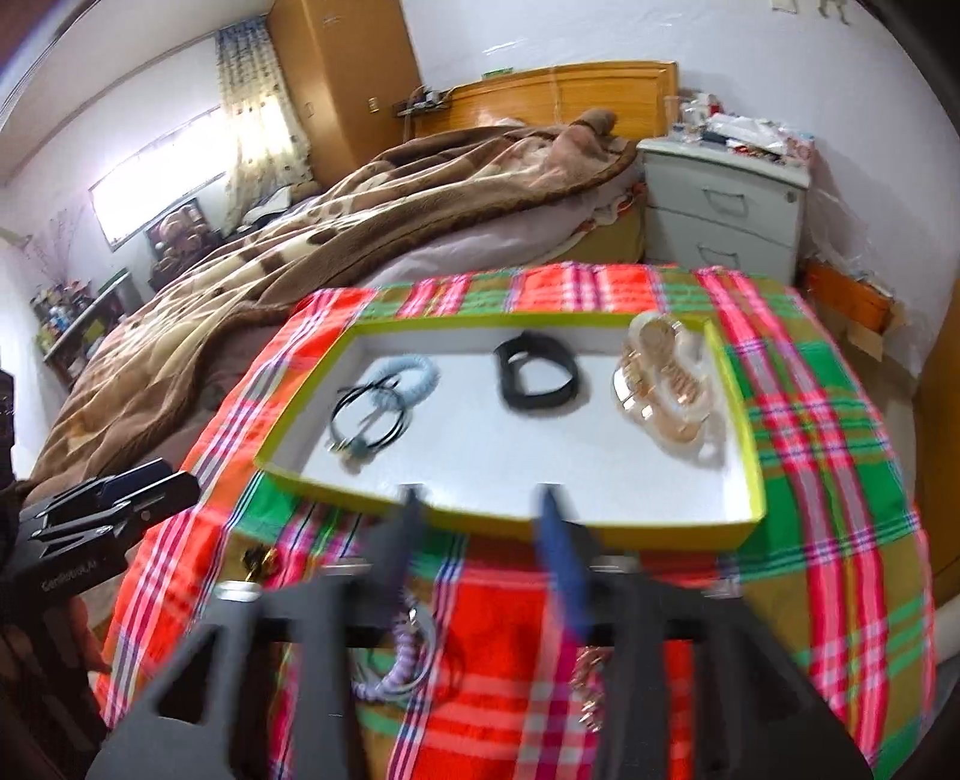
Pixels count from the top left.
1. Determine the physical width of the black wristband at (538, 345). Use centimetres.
Roughly 5.0 centimeters.
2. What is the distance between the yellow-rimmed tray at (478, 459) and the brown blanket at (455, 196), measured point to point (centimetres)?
Roughly 56.1 centimeters.
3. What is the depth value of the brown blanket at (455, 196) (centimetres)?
Roughly 59.5 centimeters.
